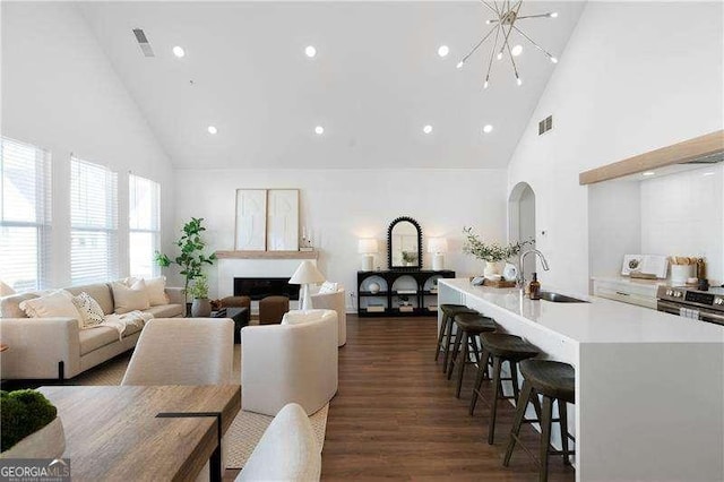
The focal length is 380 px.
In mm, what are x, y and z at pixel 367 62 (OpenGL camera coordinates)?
(74, 2582, -5441)

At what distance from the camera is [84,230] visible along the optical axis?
5000 millimetres

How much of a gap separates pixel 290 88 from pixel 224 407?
17.7 ft

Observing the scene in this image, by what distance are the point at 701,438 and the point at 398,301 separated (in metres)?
5.62

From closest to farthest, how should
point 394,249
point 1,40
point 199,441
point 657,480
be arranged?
point 199,441 < point 657,480 < point 1,40 < point 394,249

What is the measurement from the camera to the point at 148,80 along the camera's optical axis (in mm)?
5711

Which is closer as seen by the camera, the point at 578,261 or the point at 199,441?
the point at 199,441

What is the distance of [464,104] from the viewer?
6.09 meters

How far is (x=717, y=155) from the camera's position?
10.5ft

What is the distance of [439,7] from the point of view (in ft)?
15.9

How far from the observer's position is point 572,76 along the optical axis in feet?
16.7

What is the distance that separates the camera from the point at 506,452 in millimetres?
2391

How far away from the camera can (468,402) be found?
10.5ft

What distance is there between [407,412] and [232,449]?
1.34 m

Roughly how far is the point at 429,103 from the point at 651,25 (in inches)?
116

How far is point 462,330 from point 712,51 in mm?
3165

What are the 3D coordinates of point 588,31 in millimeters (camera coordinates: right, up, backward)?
(2857, 2643, -4730)

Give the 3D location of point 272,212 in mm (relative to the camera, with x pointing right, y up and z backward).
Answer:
(-1751, 562, -7312)

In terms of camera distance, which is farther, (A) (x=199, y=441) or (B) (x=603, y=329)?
(B) (x=603, y=329)

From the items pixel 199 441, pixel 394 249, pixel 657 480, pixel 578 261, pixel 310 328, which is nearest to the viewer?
pixel 199 441

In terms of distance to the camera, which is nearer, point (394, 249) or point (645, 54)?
point (645, 54)

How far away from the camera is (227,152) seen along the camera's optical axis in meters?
7.05

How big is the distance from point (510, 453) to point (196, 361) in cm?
189
